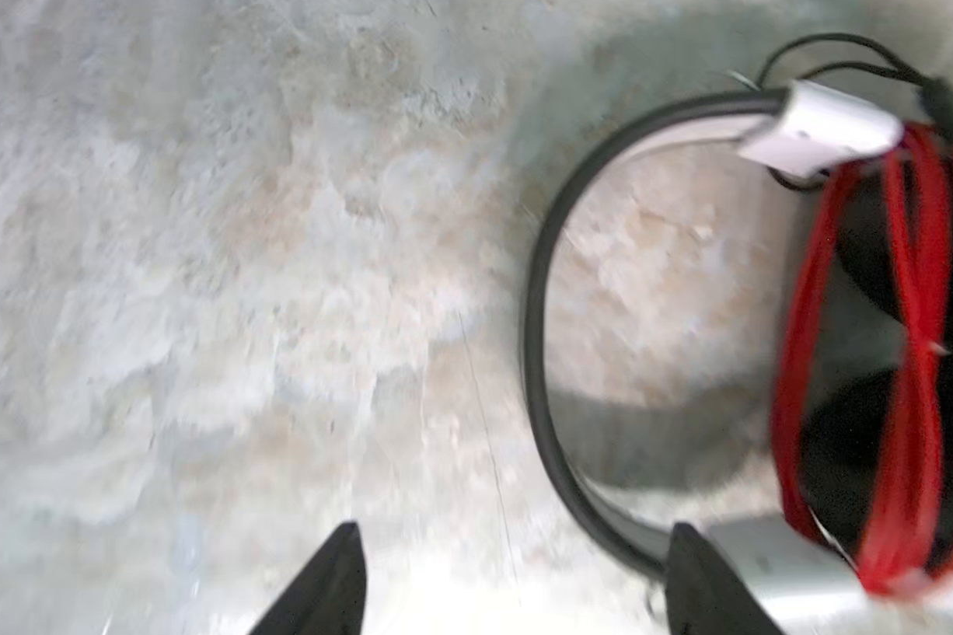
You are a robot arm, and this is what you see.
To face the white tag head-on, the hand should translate 10.6 cm right and 4.4 cm up.
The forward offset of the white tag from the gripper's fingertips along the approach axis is 10.6 cm.
